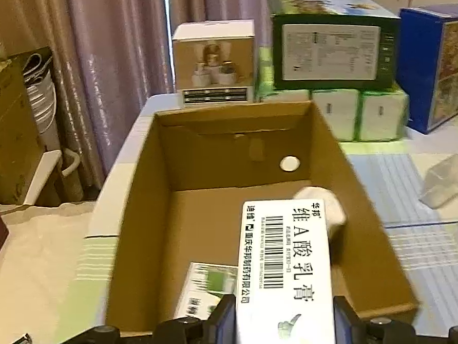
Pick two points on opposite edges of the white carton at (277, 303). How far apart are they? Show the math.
Real size ≈ 3.6 cm
Edge pixels: (236, 303), (332, 303)
Size in pixels = 332 − 236 = 96 px
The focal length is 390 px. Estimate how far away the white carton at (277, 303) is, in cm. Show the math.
Distance from the camera = focal length × real size ÷ size in pixels = 390 × 3.6 ÷ 96 = 14.6 cm
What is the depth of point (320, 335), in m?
0.134
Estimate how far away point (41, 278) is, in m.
0.748
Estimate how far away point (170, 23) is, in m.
1.402
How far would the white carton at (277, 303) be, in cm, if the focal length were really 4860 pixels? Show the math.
Distance from the camera = focal length × real size ÷ size in pixels = 4860 × 3.6 ÷ 96 = 182.2 cm
